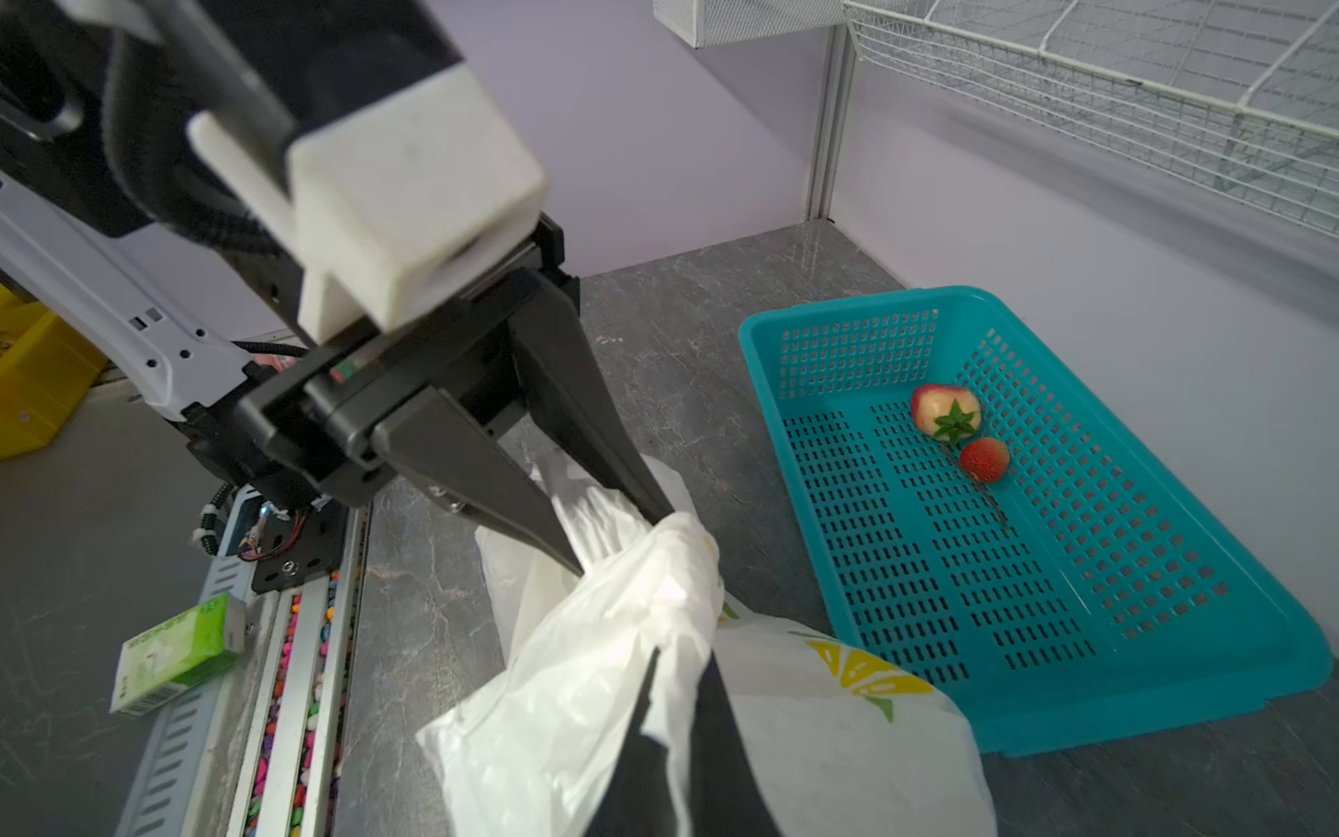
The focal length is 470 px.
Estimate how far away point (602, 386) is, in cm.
14.6
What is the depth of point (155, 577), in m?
0.442
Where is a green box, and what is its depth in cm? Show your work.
Location: (182, 646)
Endpoints: (159, 624), (193, 687)
Apparent size = √((193 − 159)² + (687 − 624)²) = 72 px
Real size ≈ 5.7 cm
Depth = focal length × real size ÷ apparent size = 470 × 5.7 ÷ 72 = 37.2 cm
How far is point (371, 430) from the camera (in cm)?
12.2
